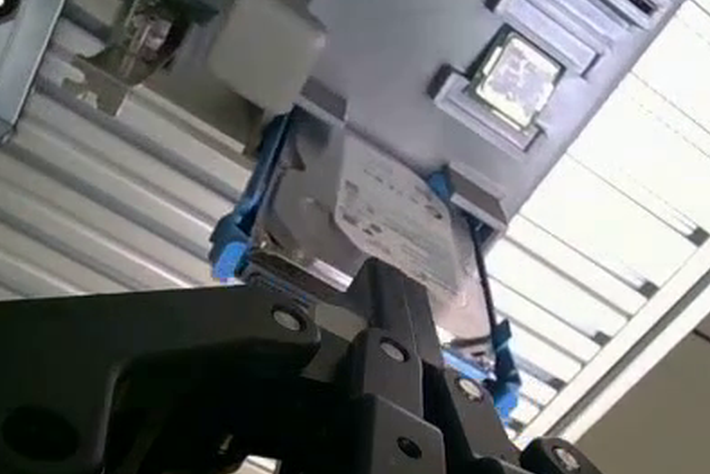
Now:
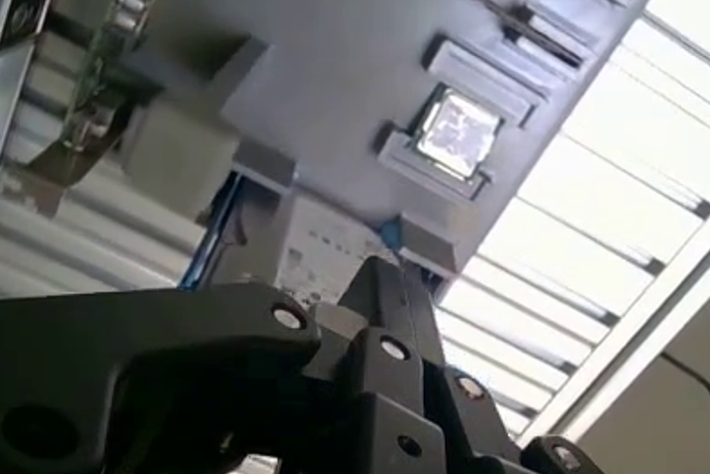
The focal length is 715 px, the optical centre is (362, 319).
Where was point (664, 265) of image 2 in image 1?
[708, 235]
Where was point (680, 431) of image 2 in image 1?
[665, 436]
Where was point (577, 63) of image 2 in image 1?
[651, 10]
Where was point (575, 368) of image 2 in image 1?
[608, 339]
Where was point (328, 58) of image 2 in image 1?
out of view
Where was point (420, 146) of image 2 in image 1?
[479, 91]
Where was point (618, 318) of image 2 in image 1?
[657, 288]
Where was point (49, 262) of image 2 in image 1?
[69, 192]
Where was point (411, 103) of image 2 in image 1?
[472, 45]
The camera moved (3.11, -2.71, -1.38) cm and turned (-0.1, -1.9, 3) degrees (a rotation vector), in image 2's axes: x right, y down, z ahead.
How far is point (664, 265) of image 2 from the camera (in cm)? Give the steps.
Same point in image 1: (708, 235)
Lens distortion: small
Corrected for the turn = (708, 235) rotated by (0.1, 1.9, -3) degrees = (733, 213)
Shift in x = 733 − 664 = 69 px
Pixels from centre = 733 − 362 = 371 px
Depth = (focal length × move right − pixels from centre × move ahead) / shift = (715 × 3.11 − 371 × (-1.38)) / 69 = (2223.65 − (-511.98)) / 69 = 2735.63 / 69 = 39.6 cm
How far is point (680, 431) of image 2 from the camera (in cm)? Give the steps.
Same point in image 1: (665, 436)
Lens distortion: small
Corrected for the turn = (665, 436) rotated by (0.1, 1.9, -3) degrees = (699, 420)
Shift in x = 699 − 680 = 19 px
Pixels from centre = 699 − 362 = 337 px
Depth = (focal length × move right − pixels from centre × move ahead) / shift = (715 × 3.11 − 337 × (-1.38)) / 19 = (2223.65 − (-465.06)) / 19 = 2688.71 / 19 = 141.5 cm
